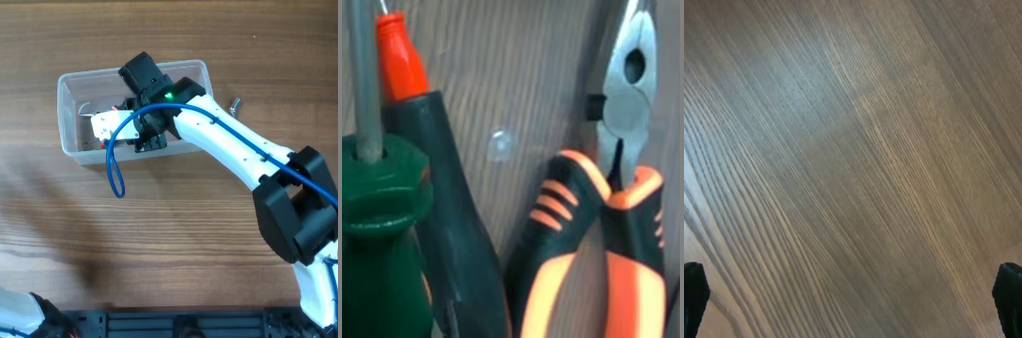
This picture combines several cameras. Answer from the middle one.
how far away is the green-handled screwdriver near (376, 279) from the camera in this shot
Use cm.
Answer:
7.8 cm
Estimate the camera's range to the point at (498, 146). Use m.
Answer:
0.183 m
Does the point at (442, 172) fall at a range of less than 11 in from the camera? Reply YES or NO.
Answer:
YES
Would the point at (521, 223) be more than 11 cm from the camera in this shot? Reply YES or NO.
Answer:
YES
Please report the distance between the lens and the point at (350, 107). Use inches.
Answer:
6.3 in
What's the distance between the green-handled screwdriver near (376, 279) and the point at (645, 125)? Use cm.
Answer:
13.3 cm
